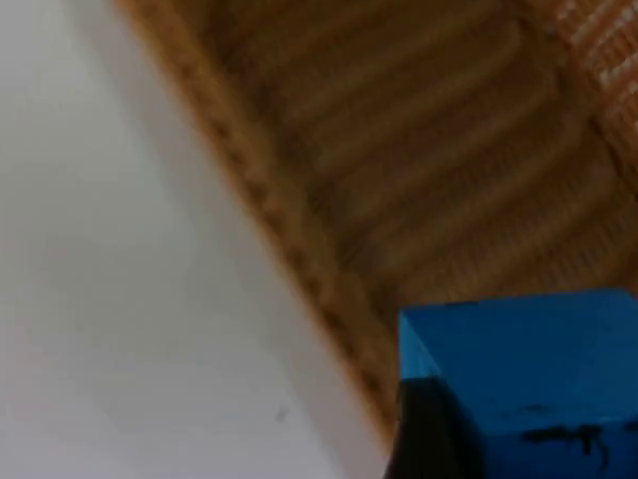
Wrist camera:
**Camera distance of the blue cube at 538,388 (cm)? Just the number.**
9.5

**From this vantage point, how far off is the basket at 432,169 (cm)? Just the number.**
28.5

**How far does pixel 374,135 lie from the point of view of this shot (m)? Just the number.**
0.287

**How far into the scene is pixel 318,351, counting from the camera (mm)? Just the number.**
279

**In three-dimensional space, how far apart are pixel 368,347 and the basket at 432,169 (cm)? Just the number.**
9.5

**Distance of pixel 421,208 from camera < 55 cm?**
Yes.

